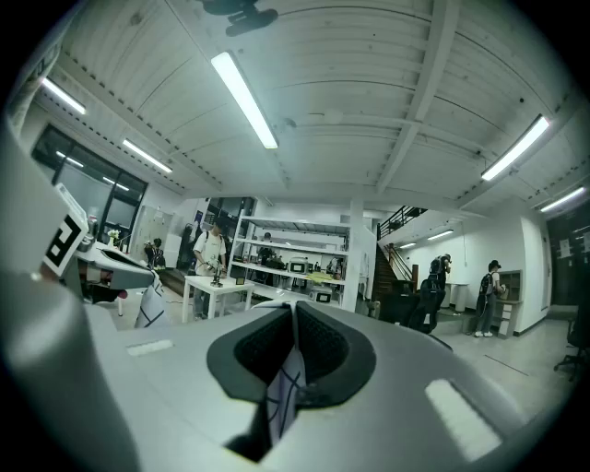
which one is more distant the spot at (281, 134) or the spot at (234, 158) The spot at (234, 158)
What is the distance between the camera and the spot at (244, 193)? 3.35m
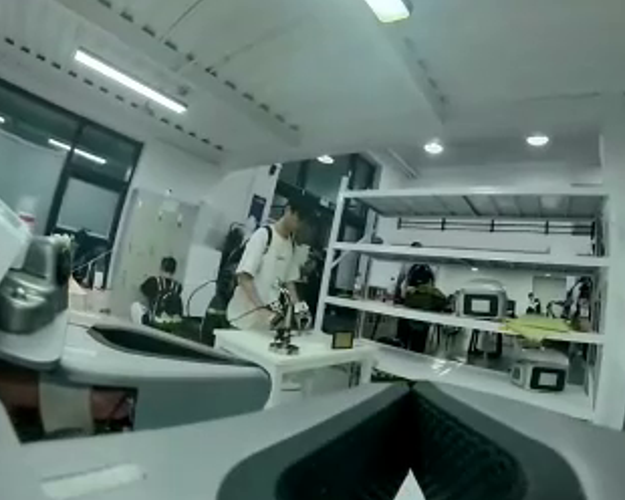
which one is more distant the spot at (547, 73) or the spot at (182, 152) The spot at (182, 152)
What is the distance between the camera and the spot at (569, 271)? 1.58m
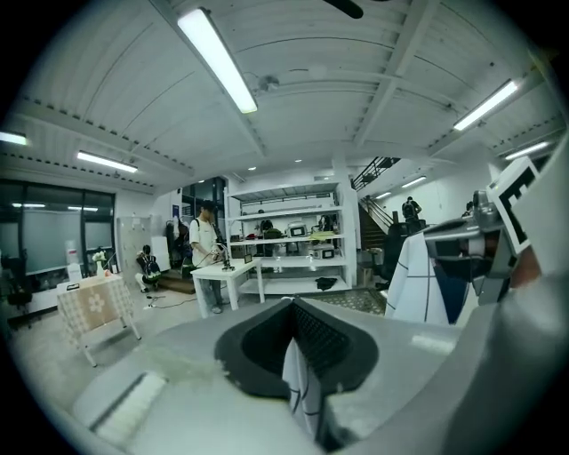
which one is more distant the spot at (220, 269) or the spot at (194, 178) The spot at (194, 178)
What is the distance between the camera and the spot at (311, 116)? 1.70m
